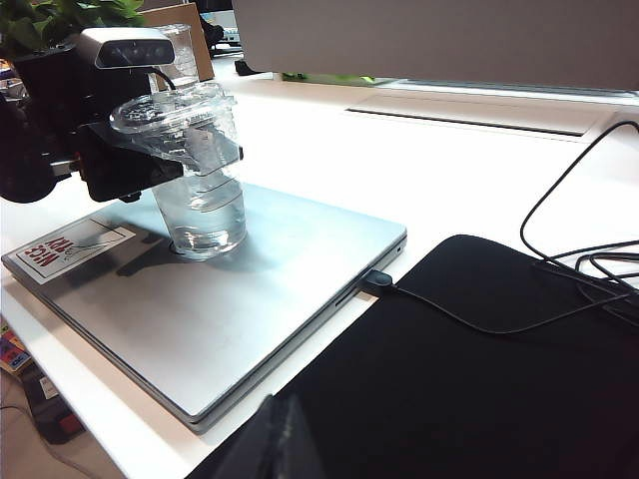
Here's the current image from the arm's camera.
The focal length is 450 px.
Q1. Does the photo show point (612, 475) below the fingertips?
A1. Yes.

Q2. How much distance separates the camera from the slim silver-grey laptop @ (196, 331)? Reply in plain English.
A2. Looking through the camera, the slim silver-grey laptop @ (196, 331) is about 12.0in away.

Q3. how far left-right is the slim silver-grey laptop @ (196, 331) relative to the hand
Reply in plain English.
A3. With respect to the gripper tips, the lateral displacement of the slim silver-grey laptop @ (196, 331) is 3.2in left.

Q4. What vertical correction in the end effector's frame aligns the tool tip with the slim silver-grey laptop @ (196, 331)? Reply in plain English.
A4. The TCP, moving up or down in the gripper's own frame to center on the slim silver-grey laptop @ (196, 331), needs to go 5.2in down.

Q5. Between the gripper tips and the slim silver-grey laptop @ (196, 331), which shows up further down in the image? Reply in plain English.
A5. The gripper tips are further down in the image.

